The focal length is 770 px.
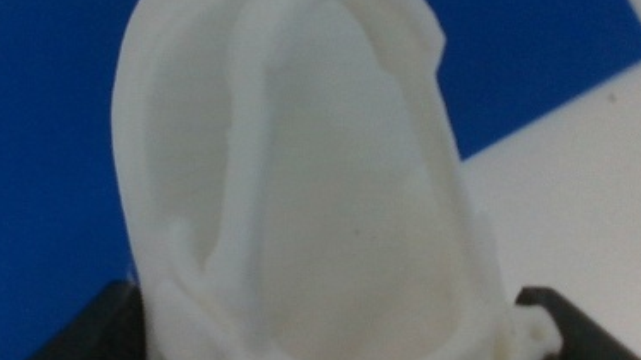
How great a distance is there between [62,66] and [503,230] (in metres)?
0.112

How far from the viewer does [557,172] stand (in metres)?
0.184

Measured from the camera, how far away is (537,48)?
171 millimetres

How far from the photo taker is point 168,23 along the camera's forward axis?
0.384ft

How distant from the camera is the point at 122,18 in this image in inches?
6.88

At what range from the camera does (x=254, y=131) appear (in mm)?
111

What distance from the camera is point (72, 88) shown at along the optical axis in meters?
0.182

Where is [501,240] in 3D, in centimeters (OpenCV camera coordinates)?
(4.4, 1.5, 19.1)

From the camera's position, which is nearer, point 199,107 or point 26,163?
point 199,107

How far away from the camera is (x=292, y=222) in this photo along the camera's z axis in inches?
4.33

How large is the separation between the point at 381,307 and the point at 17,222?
0.394 feet

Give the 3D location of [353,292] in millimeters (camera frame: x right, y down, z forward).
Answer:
(5, 16, 113)

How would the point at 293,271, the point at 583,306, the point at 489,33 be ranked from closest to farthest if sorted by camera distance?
1. the point at 293,271
2. the point at 489,33
3. the point at 583,306

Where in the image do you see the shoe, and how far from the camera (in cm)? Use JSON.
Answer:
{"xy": [300, 187], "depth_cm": 11.1}

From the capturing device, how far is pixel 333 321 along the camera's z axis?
0.112m

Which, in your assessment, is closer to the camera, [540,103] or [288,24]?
[288,24]

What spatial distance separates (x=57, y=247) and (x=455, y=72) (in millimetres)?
109
